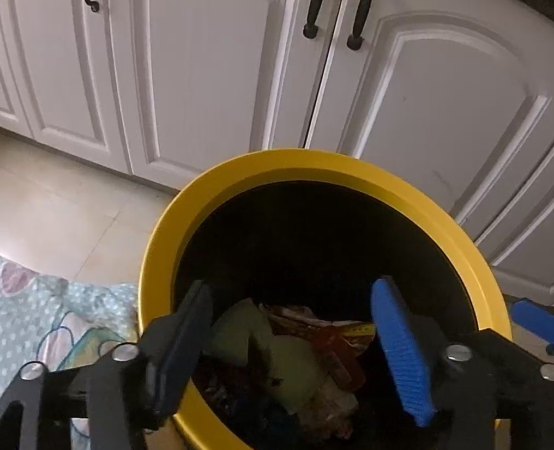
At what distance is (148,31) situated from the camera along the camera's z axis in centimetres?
46.3

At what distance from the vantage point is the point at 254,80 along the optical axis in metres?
0.49

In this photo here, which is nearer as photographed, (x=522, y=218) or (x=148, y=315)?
(x=148, y=315)

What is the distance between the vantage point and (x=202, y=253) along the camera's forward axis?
234mm

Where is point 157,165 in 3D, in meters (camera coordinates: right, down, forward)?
(-0.272, -0.132, 0.724)

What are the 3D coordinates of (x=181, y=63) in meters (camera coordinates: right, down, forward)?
(-0.162, -0.269, 0.501)

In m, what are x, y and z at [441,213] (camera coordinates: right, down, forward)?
(0.150, -0.009, 0.281)

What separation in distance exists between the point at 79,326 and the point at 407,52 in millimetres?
462

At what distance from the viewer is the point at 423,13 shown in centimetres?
33.5

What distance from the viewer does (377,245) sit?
1.044 feet

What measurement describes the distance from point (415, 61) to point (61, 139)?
2.840ft

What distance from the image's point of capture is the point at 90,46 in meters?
0.51

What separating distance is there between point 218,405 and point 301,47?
1.531ft

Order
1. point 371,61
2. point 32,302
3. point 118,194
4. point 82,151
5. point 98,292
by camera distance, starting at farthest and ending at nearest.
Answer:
point 118,194, point 82,151, point 371,61, point 98,292, point 32,302

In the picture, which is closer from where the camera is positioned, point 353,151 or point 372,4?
point 372,4

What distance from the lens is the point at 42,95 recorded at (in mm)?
647

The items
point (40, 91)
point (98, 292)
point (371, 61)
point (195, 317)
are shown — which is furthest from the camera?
point (40, 91)

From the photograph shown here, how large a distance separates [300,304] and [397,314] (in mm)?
308

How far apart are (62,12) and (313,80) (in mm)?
514

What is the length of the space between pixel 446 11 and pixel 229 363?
0.49 meters

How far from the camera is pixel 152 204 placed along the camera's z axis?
872mm

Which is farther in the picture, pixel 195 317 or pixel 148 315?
pixel 148 315

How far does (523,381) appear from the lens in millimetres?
65
